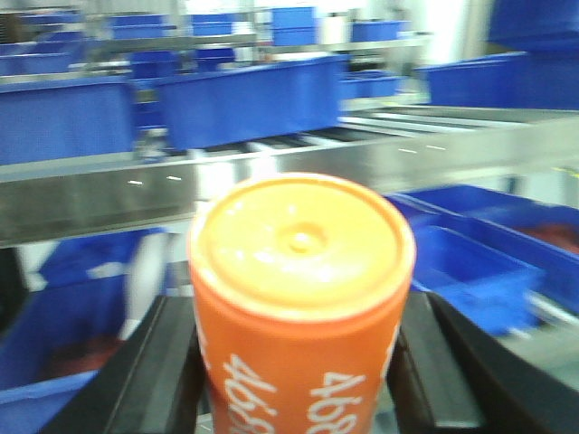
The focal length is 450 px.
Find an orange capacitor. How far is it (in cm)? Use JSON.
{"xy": [300, 272], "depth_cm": 8.2}
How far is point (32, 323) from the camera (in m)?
1.34
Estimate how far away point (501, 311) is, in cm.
115.3
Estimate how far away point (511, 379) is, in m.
0.07
